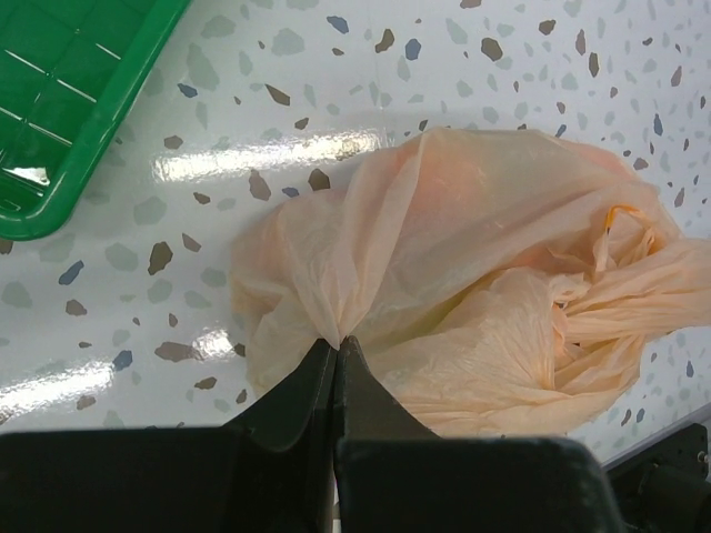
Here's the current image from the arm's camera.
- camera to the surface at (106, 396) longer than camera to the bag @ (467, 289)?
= yes
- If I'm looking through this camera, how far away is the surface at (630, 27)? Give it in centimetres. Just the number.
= 39.0
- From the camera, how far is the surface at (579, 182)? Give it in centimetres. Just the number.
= 25.5
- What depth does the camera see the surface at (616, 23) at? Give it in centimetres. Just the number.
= 38.3
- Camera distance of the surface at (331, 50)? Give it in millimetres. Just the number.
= 284
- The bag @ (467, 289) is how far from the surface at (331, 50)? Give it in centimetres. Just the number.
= 18.9
